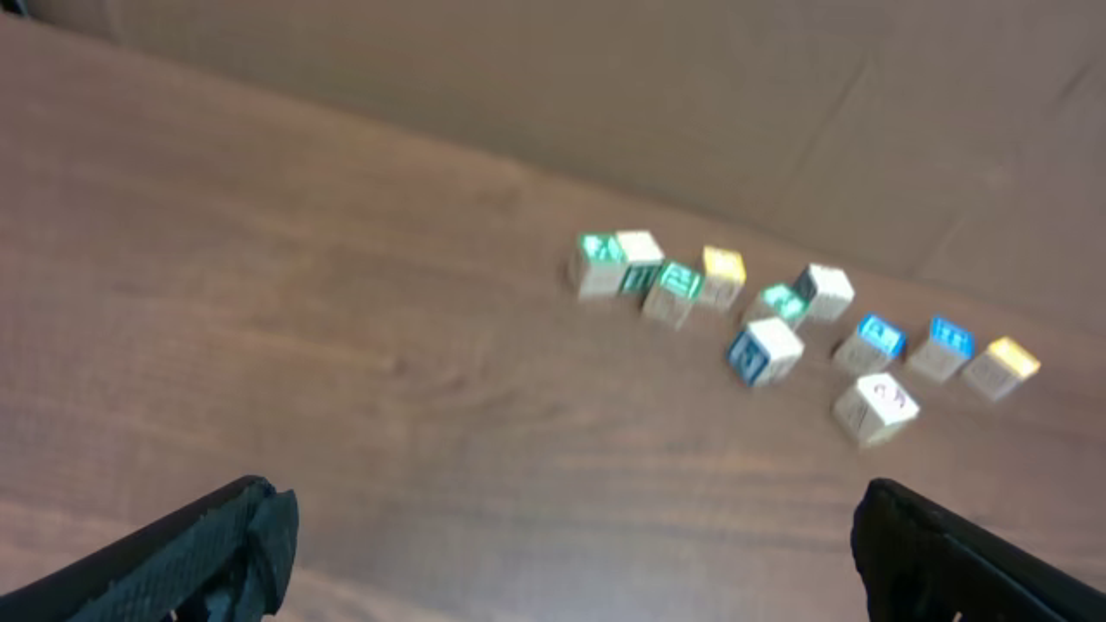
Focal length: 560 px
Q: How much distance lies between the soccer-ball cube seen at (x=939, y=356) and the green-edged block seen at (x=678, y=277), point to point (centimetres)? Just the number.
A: 20.9
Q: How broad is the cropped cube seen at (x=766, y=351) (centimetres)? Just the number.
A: 4.5
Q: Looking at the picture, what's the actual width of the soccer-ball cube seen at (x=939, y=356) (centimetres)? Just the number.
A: 3.2
